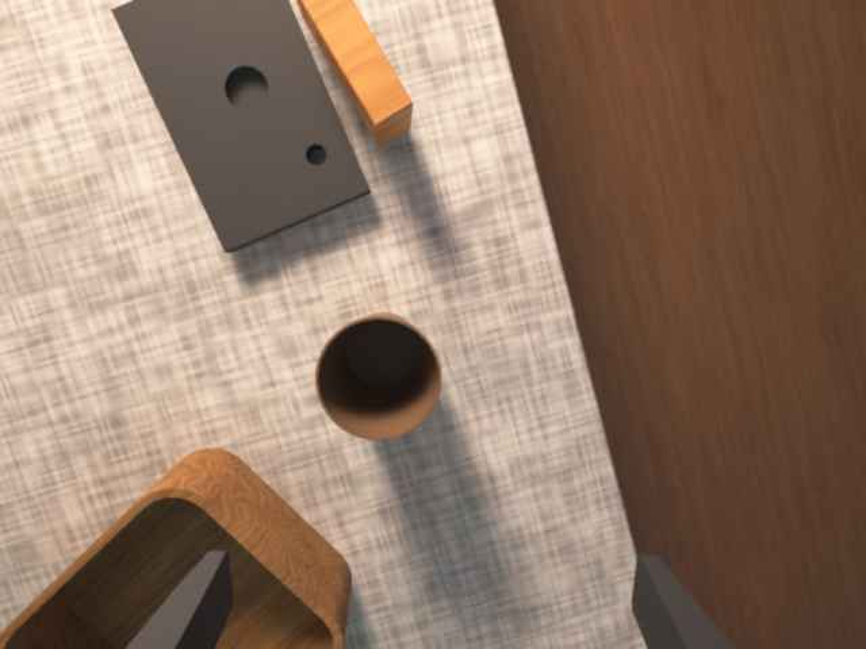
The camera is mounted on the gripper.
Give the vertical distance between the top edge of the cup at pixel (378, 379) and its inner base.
roughly 10 cm
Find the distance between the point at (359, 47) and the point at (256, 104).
roughly 10 cm
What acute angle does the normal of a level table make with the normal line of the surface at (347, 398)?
roughly 86°
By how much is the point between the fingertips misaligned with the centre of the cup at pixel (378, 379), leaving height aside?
roughly 2 cm
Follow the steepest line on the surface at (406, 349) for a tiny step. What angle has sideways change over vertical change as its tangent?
roughly 90°
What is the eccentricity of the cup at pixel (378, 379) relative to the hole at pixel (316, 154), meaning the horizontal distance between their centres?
roughly 15 cm
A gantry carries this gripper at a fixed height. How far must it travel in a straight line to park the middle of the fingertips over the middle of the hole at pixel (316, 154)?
roughly 15 cm
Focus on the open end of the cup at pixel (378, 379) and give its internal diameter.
roughly 7 cm
